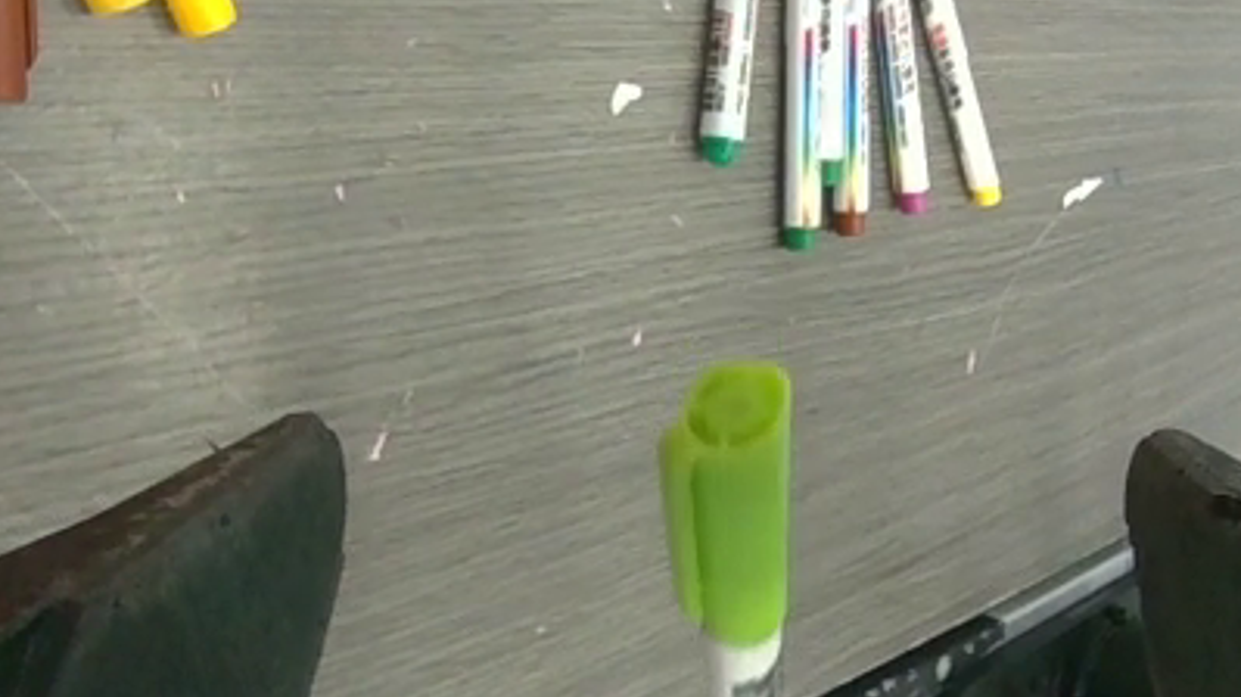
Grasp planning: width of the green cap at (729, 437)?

~0.6 in

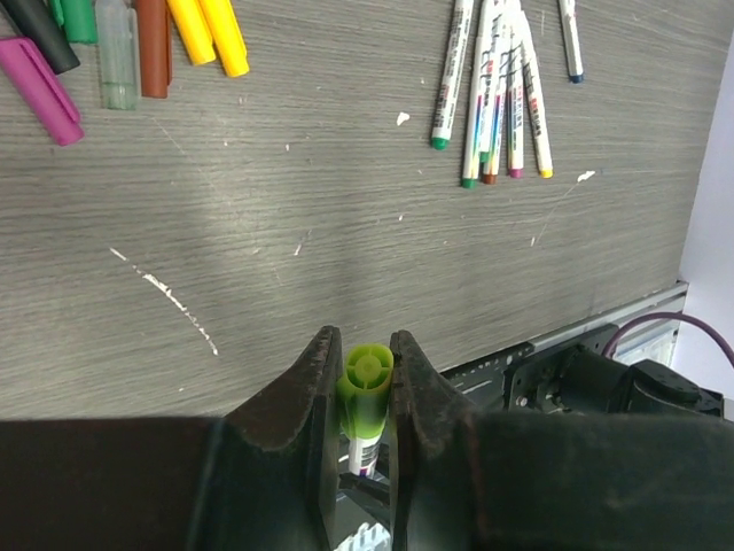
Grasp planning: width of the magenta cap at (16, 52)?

~0.6 in

